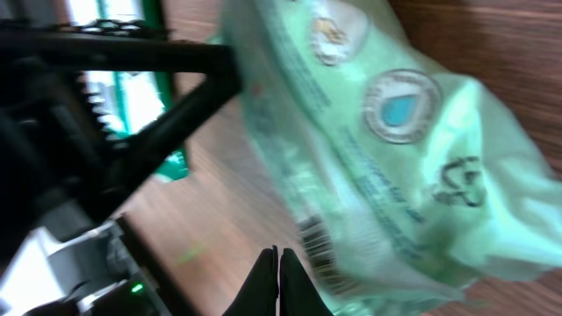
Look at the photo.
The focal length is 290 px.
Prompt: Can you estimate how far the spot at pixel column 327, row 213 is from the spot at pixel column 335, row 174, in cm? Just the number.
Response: 1.3

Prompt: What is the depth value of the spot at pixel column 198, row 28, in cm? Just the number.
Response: 14.5

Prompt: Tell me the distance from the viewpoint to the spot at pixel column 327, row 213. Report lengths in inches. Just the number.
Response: 3.6

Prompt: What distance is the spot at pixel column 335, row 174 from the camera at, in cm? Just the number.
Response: 9.0

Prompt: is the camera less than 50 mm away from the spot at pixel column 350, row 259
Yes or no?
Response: No

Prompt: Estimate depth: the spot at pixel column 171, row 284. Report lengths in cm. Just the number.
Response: 35.4

